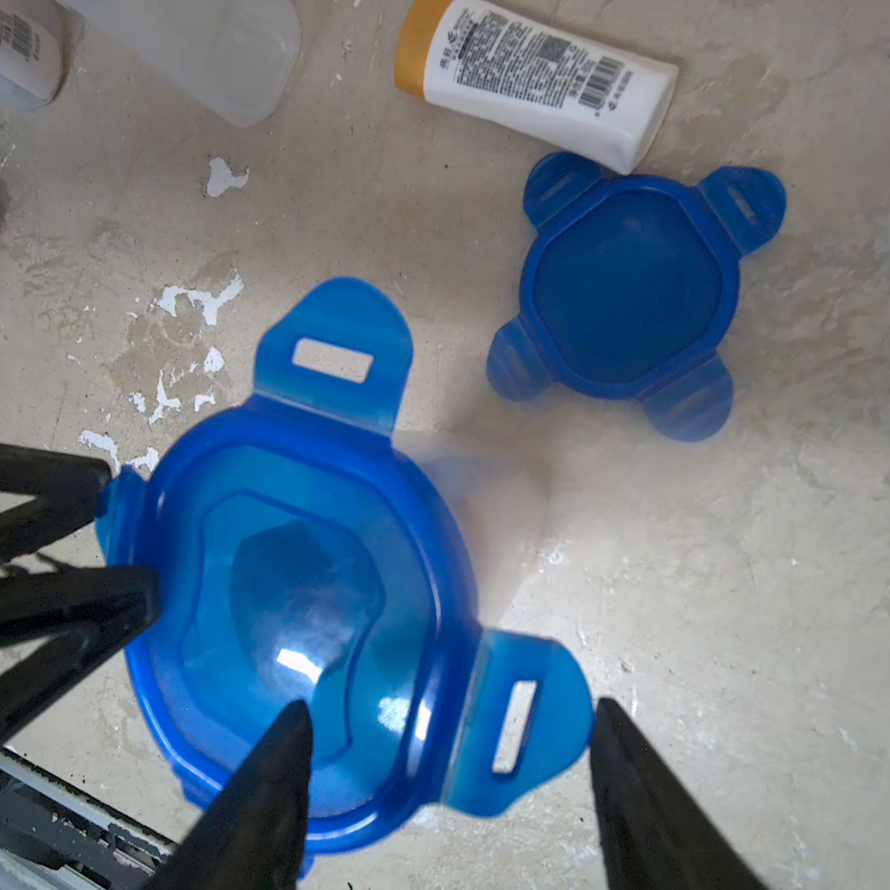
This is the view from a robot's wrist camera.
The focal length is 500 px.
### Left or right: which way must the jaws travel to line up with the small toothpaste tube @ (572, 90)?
right

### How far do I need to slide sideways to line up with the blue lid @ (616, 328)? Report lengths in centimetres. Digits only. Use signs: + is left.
-6.9

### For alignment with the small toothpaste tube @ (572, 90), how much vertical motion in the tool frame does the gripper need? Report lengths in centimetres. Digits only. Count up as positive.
+11.5

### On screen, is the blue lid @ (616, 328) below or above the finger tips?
above

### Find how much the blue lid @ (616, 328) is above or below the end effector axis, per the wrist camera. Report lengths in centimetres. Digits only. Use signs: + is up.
+3.4

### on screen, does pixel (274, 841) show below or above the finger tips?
below

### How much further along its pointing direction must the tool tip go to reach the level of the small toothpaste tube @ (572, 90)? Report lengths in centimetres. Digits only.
16.9

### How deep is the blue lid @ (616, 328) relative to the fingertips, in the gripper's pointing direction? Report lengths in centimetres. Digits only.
14.6

